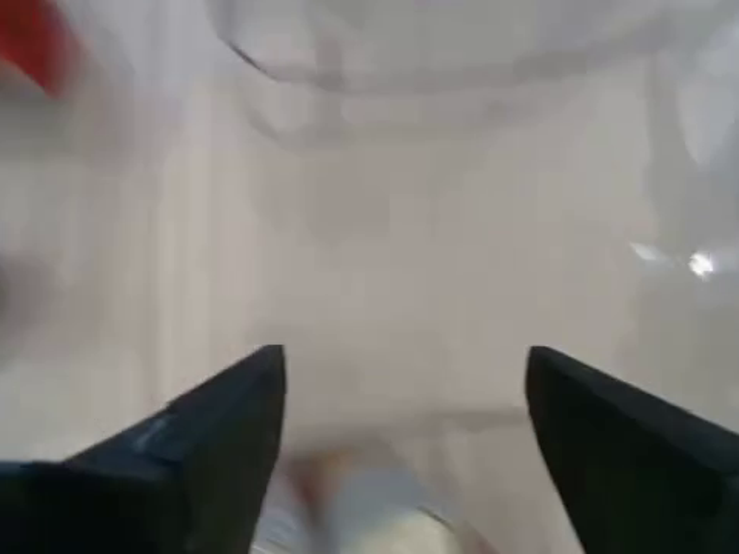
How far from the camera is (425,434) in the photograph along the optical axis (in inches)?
13.41

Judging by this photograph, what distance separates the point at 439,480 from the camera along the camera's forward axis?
0.339 m

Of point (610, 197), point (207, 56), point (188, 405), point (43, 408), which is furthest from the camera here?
point (610, 197)

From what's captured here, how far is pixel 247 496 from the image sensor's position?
0.081 metres

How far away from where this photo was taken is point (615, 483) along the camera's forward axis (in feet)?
0.243

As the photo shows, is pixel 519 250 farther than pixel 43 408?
Yes

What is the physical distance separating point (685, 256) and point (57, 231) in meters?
0.455

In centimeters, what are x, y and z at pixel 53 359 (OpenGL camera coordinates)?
(-20.1, -5.2, -30.3)

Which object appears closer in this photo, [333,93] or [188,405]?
[188,405]

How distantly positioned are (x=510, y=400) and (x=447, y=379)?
1.91 inches

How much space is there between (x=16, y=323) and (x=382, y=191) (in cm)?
25.6

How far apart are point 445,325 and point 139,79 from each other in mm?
272

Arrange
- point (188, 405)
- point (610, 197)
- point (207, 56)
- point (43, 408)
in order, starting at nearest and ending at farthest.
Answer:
1. point (188, 405)
2. point (43, 408)
3. point (207, 56)
4. point (610, 197)

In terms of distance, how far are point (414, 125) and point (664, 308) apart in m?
0.234

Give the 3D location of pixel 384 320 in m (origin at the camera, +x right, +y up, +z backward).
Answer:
(0.010, -0.030, -0.345)

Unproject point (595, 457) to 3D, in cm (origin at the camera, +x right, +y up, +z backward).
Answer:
(3.5, -2.8, -7.9)

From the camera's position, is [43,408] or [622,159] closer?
[43,408]

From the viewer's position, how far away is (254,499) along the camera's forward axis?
0.275ft

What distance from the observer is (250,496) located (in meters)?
0.082

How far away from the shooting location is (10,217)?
0.309 m

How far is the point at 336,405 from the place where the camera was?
332 millimetres

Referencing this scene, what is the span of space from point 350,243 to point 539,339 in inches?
6.02

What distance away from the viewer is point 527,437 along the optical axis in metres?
0.354
